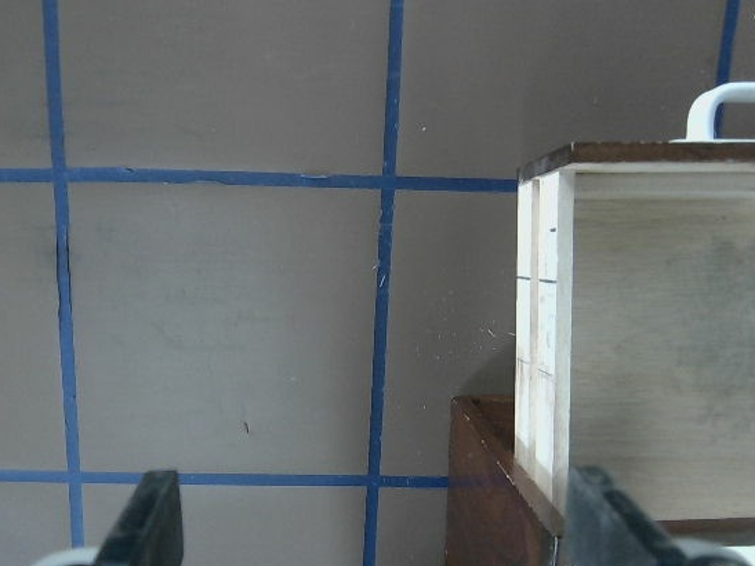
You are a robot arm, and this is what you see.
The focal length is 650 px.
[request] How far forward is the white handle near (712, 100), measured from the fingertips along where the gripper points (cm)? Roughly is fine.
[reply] 20 cm.
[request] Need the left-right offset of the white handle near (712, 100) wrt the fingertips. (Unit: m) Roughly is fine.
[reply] Right by 0.18 m.
